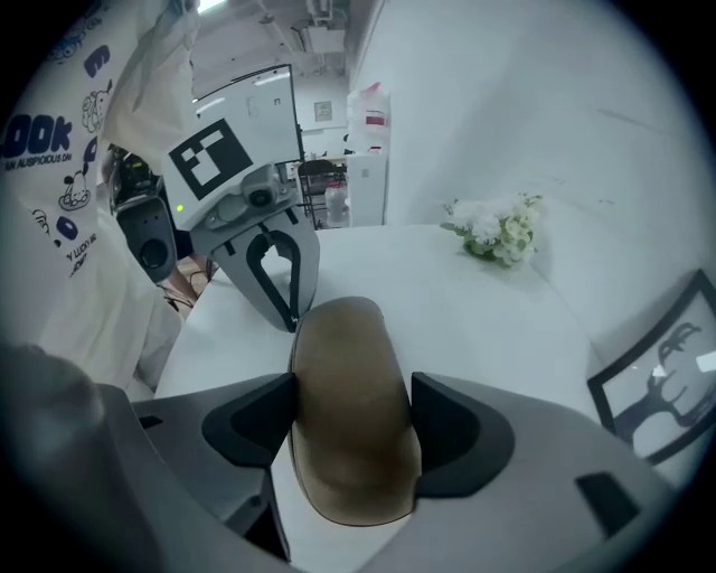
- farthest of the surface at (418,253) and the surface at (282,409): the surface at (418,253)
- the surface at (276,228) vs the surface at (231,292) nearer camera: the surface at (276,228)
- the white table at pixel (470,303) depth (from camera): 19.9 cm
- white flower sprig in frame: yes
